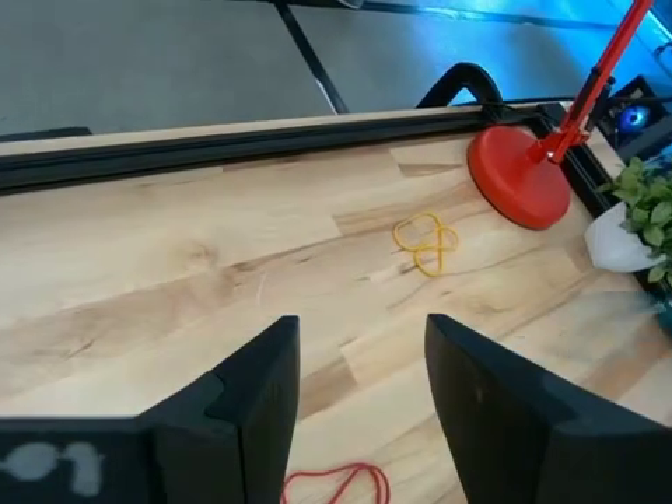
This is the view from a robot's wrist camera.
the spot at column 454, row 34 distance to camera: 269 cm
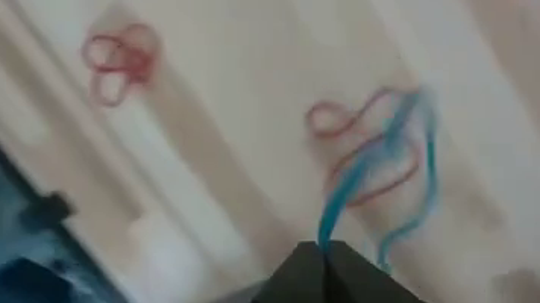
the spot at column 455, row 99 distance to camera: 31 cm
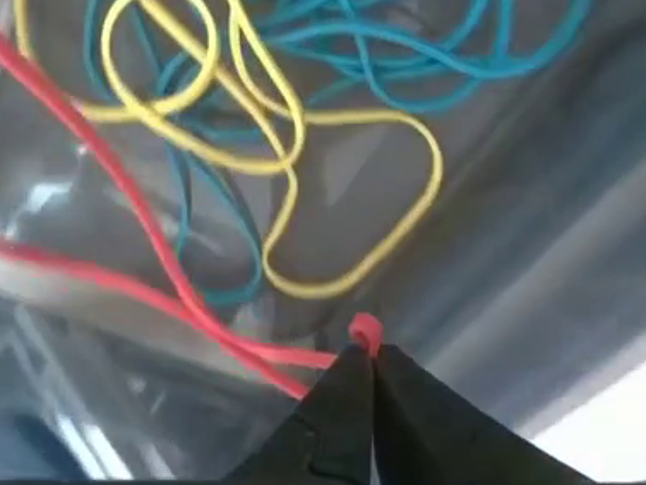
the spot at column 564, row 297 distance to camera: 18 cm
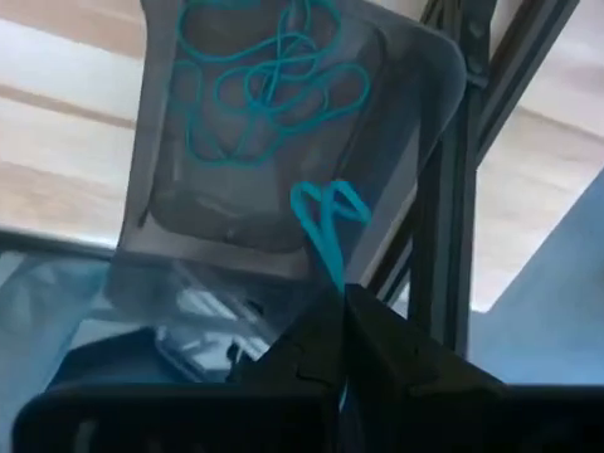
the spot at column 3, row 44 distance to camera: 22 cm
